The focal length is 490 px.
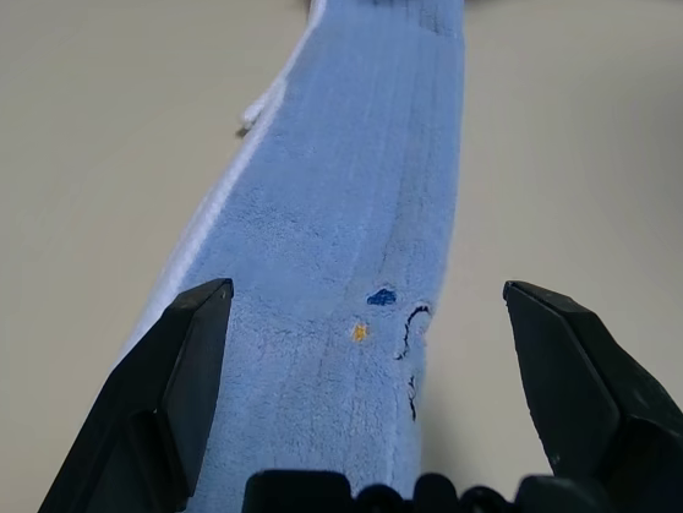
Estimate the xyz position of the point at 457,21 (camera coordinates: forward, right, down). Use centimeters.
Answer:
(34.0, 8.2, -16.6)

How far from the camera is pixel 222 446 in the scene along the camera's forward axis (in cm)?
15.8

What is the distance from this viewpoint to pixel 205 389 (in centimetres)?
9.9

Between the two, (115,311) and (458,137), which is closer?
(115,311)

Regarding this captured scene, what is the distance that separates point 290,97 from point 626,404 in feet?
0.785

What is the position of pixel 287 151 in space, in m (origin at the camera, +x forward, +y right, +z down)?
(0.246, -0.028, -0.054)

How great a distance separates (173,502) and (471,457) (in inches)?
4.38

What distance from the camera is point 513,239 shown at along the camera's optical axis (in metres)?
0.224

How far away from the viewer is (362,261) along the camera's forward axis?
208mm

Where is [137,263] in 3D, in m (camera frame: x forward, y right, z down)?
(0.211, -0.090, 0.003)

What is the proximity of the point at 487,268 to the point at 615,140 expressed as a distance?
12.5cm

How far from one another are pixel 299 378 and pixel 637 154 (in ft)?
0.717

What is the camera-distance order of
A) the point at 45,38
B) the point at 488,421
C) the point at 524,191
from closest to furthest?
the point at 488,421
the point at 524,191
the point at 45,38

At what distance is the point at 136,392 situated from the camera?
7.8 cm

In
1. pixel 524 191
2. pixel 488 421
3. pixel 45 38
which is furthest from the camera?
pixel 45 38

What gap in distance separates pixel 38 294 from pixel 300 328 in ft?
0.380

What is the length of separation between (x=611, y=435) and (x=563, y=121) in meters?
0.244

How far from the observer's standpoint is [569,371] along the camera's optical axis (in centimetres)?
9.1

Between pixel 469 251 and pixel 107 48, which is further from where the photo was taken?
pixel 107 48

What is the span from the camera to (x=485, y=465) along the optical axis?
0.163 metres

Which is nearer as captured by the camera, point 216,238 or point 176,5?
point 216,238

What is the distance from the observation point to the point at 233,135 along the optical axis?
267mm

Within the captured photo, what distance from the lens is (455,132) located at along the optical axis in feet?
0.885
